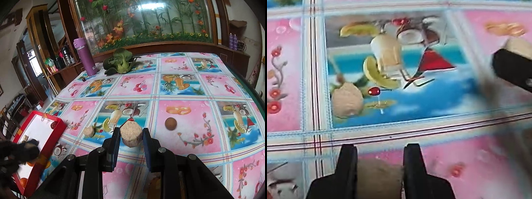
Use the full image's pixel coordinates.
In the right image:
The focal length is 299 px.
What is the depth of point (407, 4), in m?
0.31
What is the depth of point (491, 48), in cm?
27.5
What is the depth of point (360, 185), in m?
0.10
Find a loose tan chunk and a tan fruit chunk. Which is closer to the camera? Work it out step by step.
Loose tan chunk: pixel (345, 99), depth ≈ 20.8 cm
Tan fruit chunk: pixel (377, 188), depth ≈ 10.5 cm
Comparison: 10.5 < 20.8
Closer: tan fruit chunk
